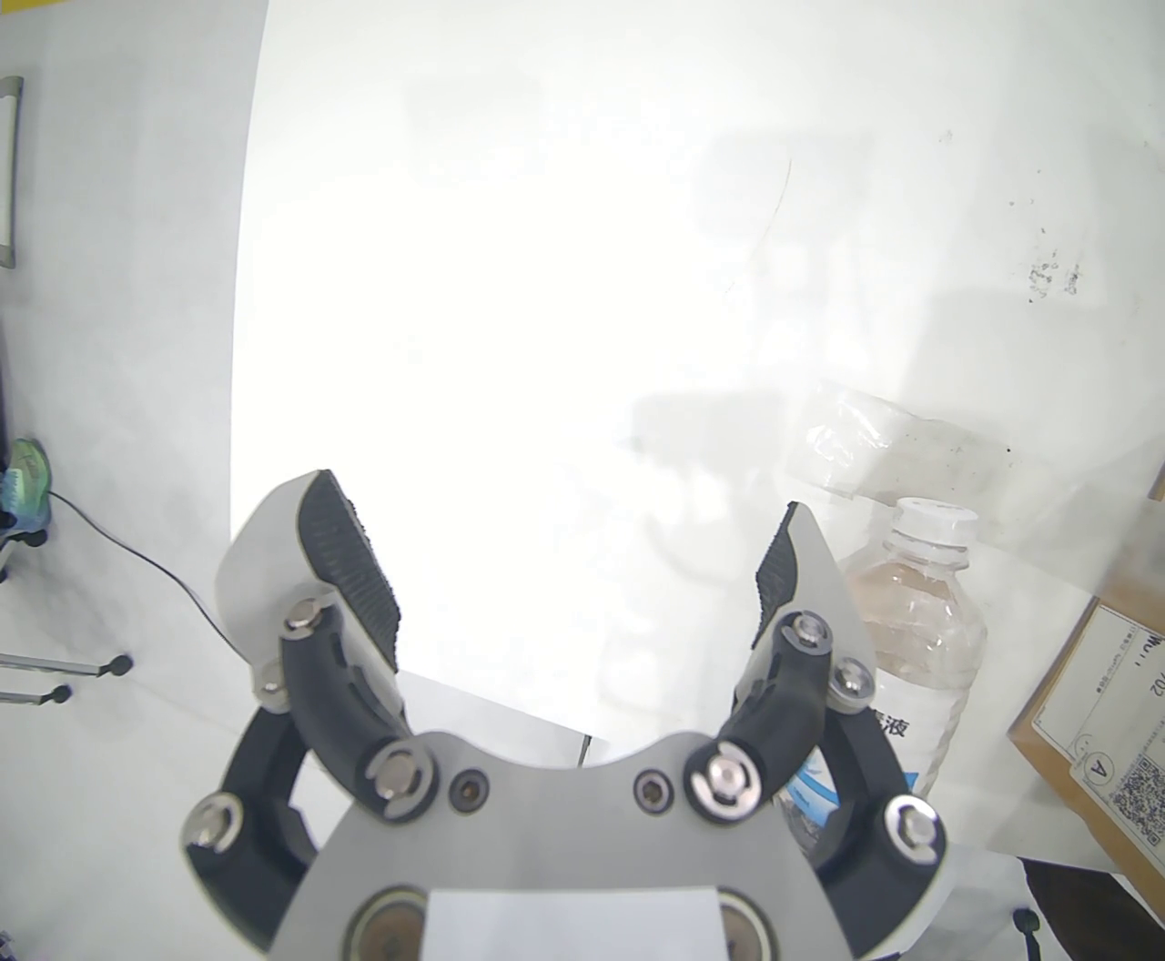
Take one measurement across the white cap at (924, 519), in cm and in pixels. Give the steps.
True size ≈ 3.1 cm
Edge pixels: (895, 512), (976, 532)
Size in pixels = √((976 - 895)² + (532 - 512)²) = 83 px
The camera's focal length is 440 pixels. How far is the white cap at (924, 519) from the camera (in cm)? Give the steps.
Distance from the camera = focal length · true size / size in pixels = 440 · 3.1 / 83 = 16.4 cm
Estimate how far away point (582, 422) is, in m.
0.227
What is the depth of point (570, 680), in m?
0.268
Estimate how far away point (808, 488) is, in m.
0.213
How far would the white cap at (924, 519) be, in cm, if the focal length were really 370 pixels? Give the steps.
Distance from the camera = focal length · true size / size in pixels = 370 · 3.1 / 83 = 13.8 cm
